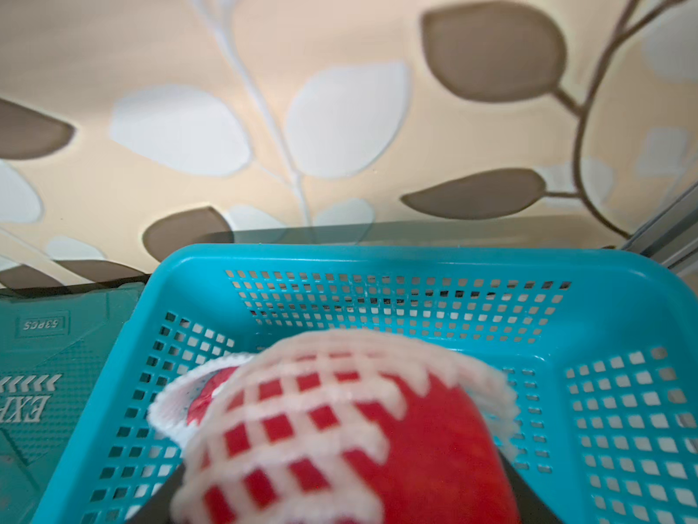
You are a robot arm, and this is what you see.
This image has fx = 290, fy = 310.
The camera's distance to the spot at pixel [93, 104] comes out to 6.2 inches.
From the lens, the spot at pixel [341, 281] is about 8.8 inches away.
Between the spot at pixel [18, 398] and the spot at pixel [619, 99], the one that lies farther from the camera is the spot at pixel [18, 398].
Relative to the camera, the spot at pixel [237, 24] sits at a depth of 5.1 inches.
